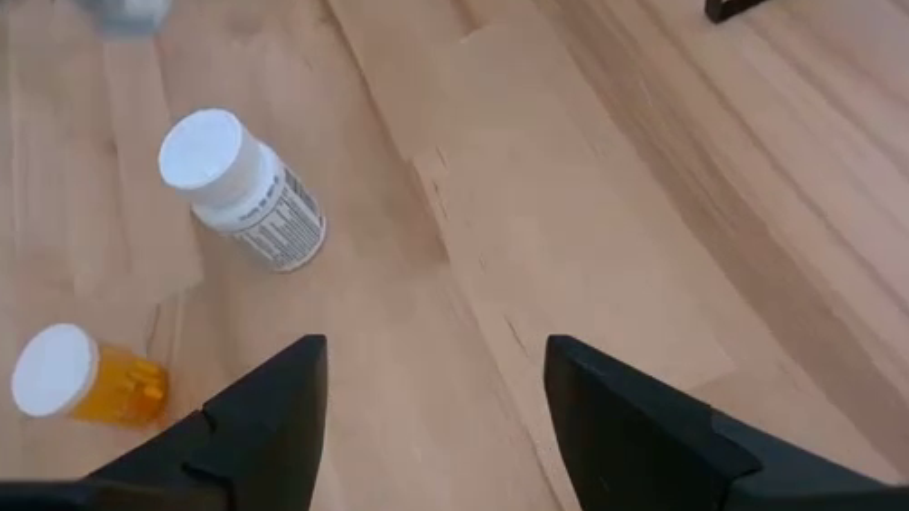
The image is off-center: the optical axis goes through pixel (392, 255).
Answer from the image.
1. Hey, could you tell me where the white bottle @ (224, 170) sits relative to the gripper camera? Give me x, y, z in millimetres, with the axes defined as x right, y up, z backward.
(-71, 37, -260)
